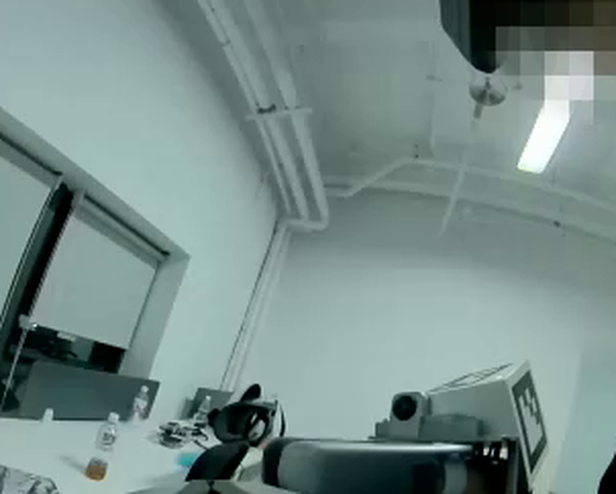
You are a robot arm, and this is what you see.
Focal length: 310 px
From where this photo was taken, how far away is the small bottle at (98, 450)? Tell me briefly. Answer: Depth: 0.62 metres.
What's the camera depth reading for the spot at pixel (249, 276)? Answer in a sentence. Answer: The depth is 2.60 metres.
Is it more than 1.3 metres from the camera to the spot at pixel (343, 358)? Answer: yes
Which object has the greater depth, the spot at pixel (323, 58) or the spot at pixel (276, 256)? Tell me briefly. Answer: Probably the spot at pixel (276, 256).
How much further from the lens than the spot at pixel (270, 374) is the spot at pixel (427, 227)? Answer in a sentence. Answer: The spot at pixel (427, 227) sits 0.50 metres further back.
